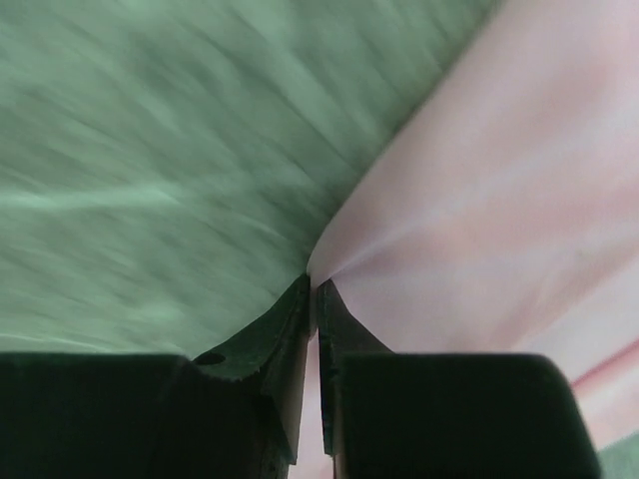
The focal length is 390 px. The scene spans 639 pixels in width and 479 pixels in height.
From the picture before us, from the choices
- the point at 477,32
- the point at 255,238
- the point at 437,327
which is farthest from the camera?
the point at 437,327

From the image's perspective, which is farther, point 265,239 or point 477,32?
point 265,239

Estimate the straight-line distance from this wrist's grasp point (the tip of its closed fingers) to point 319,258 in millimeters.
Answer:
12

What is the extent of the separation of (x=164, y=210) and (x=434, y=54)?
9.4 centimetres

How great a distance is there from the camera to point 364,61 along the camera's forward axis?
0.11 meters

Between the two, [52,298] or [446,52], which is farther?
[52,298]

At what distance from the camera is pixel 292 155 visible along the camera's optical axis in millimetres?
120

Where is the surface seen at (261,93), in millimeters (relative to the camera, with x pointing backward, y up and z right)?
(-108, 40, -18)

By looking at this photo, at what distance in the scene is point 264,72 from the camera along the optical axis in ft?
0.34

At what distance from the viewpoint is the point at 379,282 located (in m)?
0.16

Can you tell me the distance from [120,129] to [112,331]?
86 millimetres

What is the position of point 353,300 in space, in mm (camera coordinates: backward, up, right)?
(-160, -26, 11)

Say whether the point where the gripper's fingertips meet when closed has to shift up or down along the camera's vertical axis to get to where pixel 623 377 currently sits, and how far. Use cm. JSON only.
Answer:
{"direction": "down", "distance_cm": 6.2}

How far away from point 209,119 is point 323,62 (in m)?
0.04

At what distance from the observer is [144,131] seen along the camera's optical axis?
110 mm

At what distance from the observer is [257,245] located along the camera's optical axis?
0.455 ft

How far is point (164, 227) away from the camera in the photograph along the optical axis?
0.425ft

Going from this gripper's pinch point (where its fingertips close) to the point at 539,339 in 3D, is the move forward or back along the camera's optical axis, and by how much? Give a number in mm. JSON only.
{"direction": "forward", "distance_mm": 43}

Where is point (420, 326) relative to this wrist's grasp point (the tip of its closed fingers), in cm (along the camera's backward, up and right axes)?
(-2.6, -2.1, 4.7)

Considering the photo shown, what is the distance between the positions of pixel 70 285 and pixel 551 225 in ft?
0.59

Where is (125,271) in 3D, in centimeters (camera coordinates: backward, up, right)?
(-13.8, -1.2, -7.2)

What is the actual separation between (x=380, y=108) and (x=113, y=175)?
8.2cm

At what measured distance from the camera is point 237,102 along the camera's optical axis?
10.9 cm

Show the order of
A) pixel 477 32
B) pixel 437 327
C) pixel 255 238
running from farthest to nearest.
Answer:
1. pixel 437 327
2. pixel 255 238
3. pixel 477 32

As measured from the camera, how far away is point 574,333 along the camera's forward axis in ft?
0.64

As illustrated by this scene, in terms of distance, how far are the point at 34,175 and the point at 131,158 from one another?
29mm
